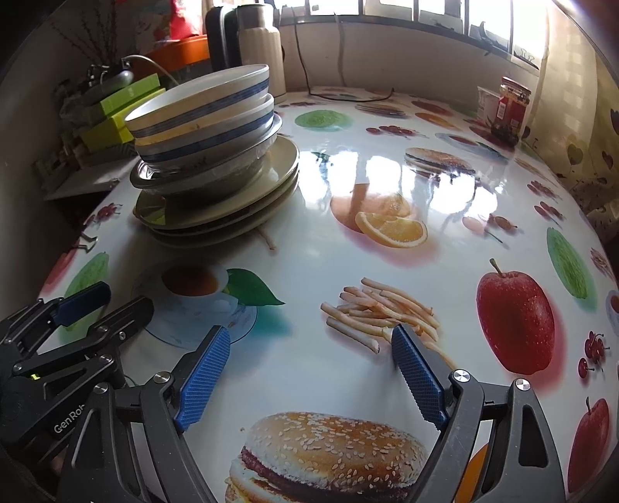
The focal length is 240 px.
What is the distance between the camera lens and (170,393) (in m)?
0.063

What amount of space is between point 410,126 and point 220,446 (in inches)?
16.64

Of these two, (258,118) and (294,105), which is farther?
(294,105)

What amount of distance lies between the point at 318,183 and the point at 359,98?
35.6cm

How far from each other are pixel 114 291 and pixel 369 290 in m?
0.200

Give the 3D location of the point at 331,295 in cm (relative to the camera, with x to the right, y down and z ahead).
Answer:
(1.3, 1.9, 13.8)

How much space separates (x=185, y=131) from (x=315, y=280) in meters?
0.119

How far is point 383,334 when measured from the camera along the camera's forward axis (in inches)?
4.75

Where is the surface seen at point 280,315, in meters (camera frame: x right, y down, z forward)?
(-0.016, 0.030, 0.132)

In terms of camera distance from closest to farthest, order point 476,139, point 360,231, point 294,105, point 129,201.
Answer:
point 360,231 < point 129,201 < point 476,139 < point 294,105

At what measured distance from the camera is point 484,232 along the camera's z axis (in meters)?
0.161

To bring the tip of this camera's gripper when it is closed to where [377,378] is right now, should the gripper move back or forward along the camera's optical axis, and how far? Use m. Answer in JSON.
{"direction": "back", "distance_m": 0.023}

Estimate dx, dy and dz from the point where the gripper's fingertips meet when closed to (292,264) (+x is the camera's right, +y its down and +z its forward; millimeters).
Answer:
(-12, -36, 24)

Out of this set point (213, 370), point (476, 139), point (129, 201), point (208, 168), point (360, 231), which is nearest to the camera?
point (213, 370)

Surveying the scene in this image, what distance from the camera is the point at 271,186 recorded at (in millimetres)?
151

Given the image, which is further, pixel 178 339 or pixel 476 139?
pixel 476 139

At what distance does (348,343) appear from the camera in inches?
4.70

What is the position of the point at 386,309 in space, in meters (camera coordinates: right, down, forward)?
(0.044, 0.026, 0.129)

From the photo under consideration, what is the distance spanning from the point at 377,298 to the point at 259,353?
7.3 cm

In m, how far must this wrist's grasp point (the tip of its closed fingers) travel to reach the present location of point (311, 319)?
0.005

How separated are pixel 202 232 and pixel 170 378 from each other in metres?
0.102

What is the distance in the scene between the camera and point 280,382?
0.357 feet

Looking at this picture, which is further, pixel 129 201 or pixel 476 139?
pixel 476 139

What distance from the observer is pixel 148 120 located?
0.094 meters

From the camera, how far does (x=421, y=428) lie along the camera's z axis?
87 mm

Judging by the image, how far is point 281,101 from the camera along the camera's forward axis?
0.406 meters

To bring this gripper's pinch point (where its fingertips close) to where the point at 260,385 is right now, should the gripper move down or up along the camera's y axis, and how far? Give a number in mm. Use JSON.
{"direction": "down", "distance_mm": 26}
